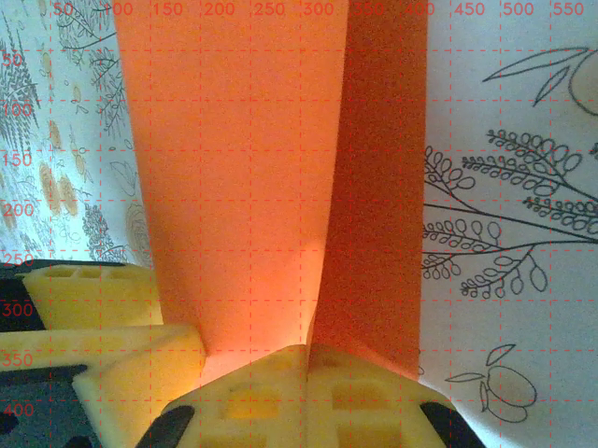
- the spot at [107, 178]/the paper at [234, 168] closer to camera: paper at [234, 168]
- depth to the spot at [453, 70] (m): 0.069
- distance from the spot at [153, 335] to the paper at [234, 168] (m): 0.055
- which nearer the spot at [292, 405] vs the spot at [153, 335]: spot at [292, 405]
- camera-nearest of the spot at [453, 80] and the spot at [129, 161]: spot at [453, 80]
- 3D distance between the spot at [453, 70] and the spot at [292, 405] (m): 0.068
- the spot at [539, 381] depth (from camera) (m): 0.072
